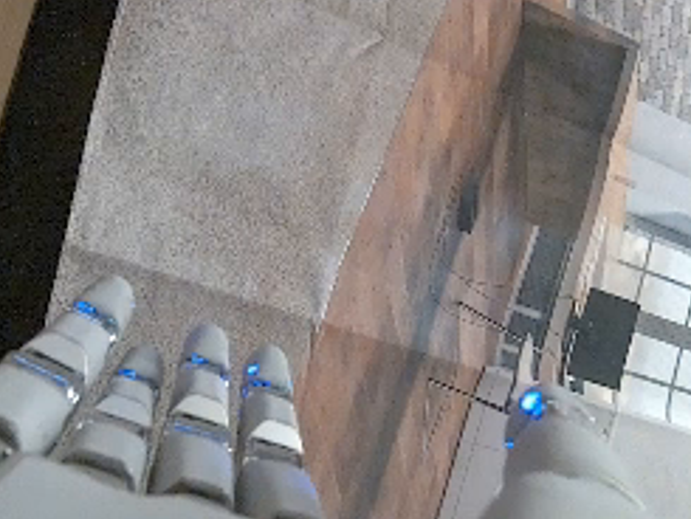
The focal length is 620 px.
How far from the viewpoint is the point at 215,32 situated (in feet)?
1.591

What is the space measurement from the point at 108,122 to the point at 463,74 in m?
0.287

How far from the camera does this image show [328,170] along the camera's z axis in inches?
19.70

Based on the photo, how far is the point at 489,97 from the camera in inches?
21.70

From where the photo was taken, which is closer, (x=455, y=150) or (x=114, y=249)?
(x=114, y=249)

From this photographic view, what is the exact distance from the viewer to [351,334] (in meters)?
0.490

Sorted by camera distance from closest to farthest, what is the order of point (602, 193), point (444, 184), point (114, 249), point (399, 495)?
point (114, 249) < point (399, 495) < point (444, 184) < point (602, 193)

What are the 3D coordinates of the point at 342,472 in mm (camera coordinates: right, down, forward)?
(-3, 156, 476)

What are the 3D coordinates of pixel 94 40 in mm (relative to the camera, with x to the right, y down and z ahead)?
(-190, -149, 483)

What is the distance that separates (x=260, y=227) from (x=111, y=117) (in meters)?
0.127

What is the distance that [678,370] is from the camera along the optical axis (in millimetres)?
585

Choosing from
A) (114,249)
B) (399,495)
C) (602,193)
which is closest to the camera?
(114,249)

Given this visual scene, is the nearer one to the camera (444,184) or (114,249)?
(114,249)

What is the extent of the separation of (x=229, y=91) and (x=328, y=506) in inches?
11.89

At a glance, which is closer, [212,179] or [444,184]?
[212,179]

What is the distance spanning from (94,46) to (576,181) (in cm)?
40.9

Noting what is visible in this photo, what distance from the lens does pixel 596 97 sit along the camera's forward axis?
1.918 feet

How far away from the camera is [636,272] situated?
0.580 meters

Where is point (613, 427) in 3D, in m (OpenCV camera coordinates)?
(0.238, 0.141, 0.557)

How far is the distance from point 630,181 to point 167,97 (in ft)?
1.330

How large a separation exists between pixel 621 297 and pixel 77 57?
488mm

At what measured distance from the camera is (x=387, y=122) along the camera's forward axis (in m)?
0.520

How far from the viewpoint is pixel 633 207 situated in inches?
23.06
